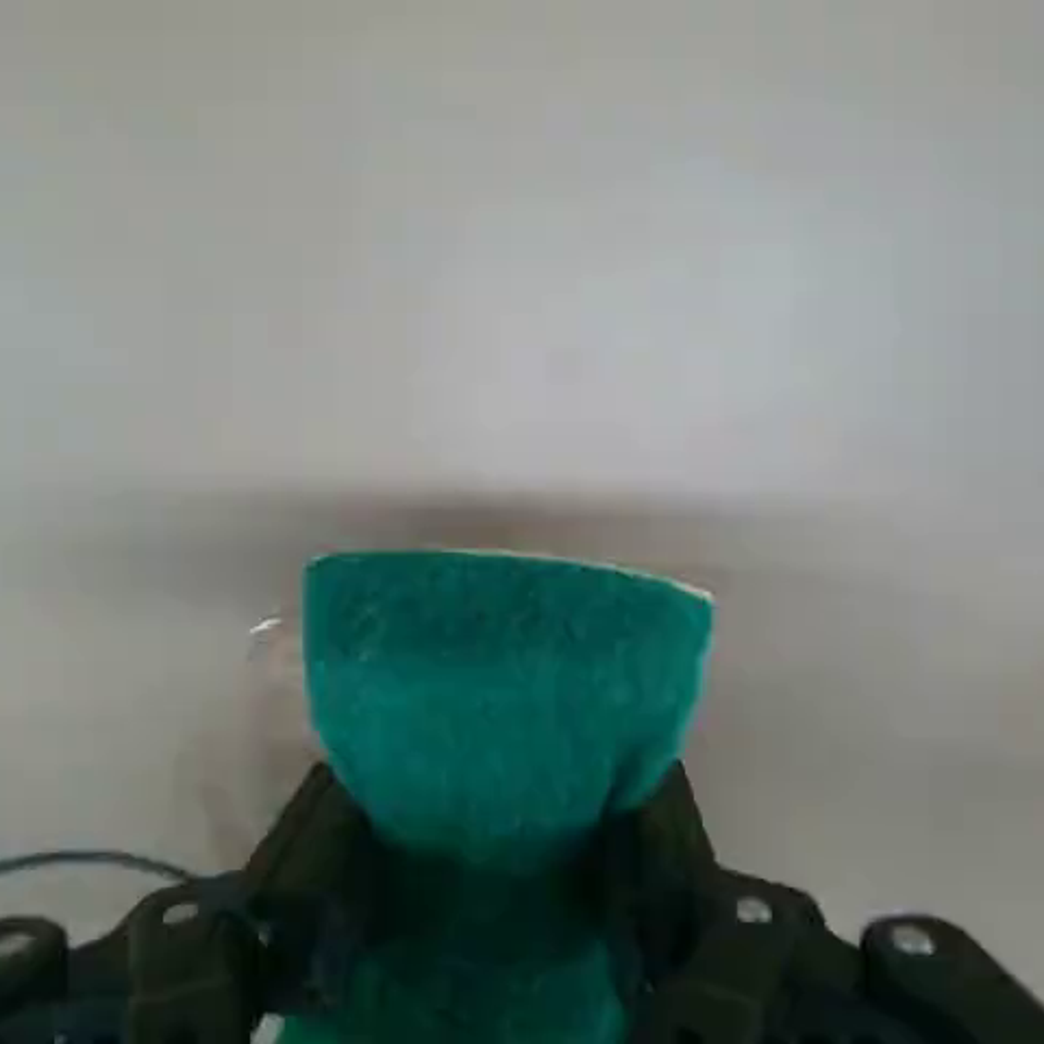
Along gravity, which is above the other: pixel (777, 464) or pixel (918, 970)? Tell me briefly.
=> It's pixel (918, 970).
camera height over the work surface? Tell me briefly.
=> The camera is at 20.5 centimetres.
